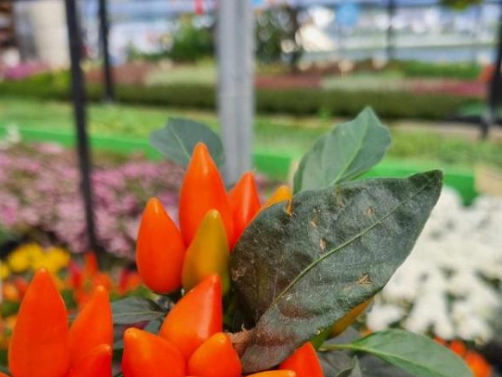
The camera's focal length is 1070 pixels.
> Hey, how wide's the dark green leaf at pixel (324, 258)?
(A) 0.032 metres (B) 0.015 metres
A
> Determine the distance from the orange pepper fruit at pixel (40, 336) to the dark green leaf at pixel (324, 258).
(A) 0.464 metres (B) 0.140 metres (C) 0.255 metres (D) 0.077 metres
D
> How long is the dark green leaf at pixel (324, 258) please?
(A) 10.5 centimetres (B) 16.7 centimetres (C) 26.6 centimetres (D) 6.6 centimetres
D
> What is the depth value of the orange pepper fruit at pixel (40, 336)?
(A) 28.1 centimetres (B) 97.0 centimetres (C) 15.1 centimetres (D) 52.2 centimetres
A
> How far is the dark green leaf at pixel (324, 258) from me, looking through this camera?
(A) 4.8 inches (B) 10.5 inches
B
